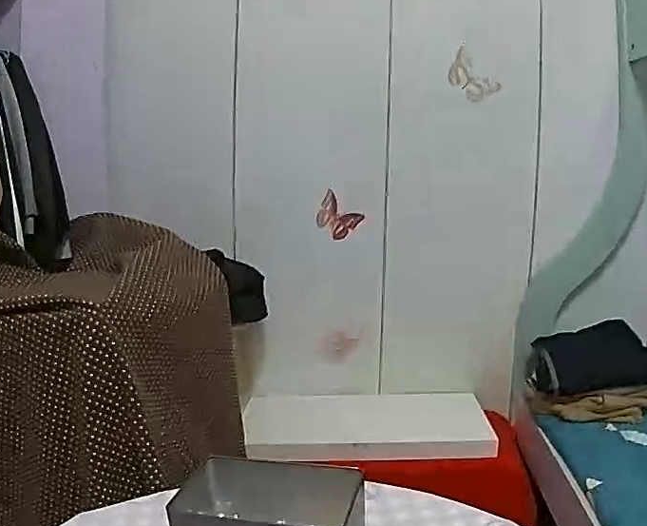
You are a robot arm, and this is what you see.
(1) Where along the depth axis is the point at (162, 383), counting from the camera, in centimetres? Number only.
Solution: 93.7
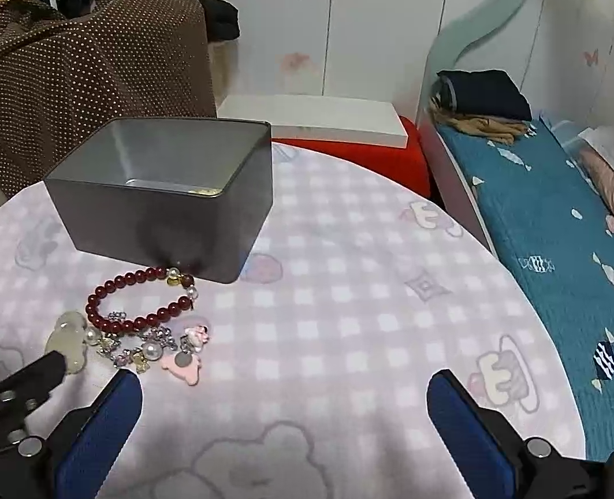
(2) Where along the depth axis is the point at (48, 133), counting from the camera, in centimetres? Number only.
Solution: 58.0
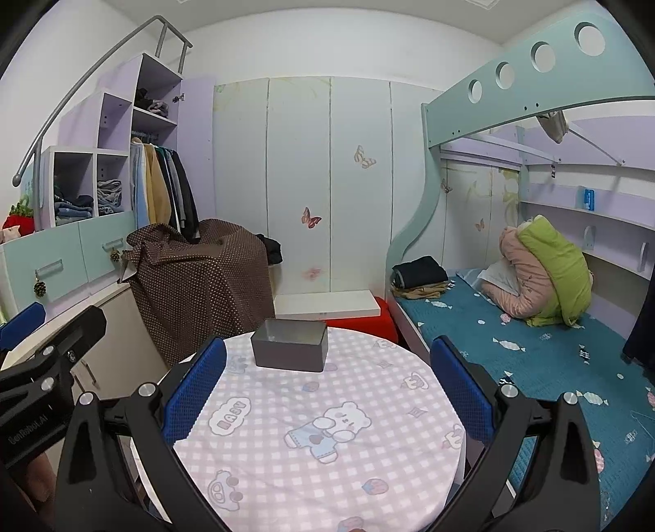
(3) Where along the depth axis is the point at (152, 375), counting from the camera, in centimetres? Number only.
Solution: 87.7
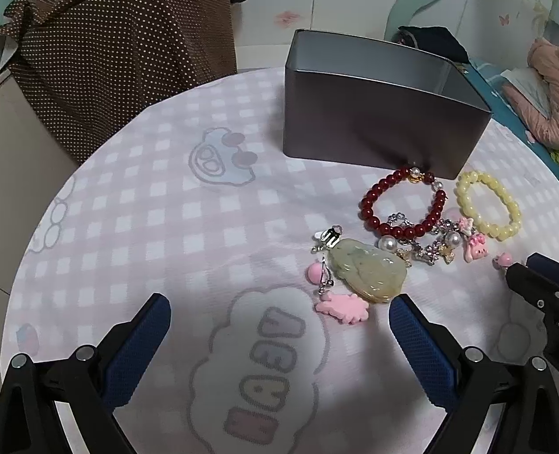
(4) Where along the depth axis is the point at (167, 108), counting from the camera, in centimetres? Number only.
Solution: 22.6
